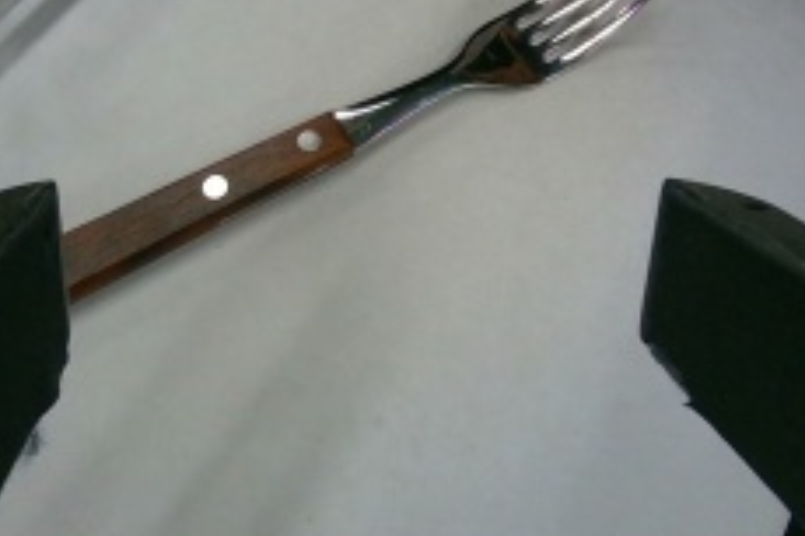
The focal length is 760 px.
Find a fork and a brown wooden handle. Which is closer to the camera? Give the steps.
Fork: pixel (526, 47), depth ≈ 21.8 cm
Brown wooden handle: pixel (166, 218), depth ≈ 18.3 cm
Depths: 18.3 < 21.8
Closer: brown wooden handle
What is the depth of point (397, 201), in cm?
20.0
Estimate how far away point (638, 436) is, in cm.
17.9
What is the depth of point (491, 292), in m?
0.19
